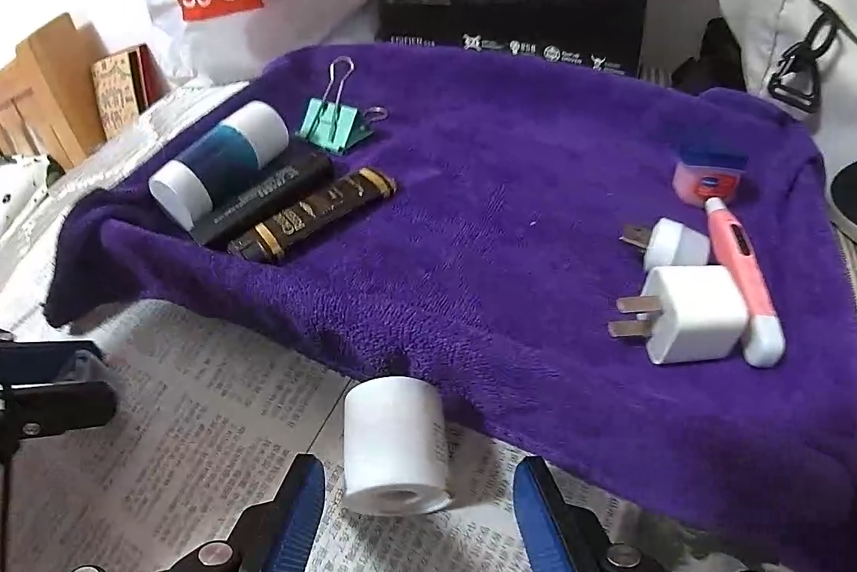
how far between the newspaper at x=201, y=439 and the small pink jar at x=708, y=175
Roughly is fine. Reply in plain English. Best guess: 9 inches.
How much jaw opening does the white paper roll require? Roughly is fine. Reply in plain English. Probably around 1 inch.
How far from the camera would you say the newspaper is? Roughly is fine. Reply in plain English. Roughly 6 inches.
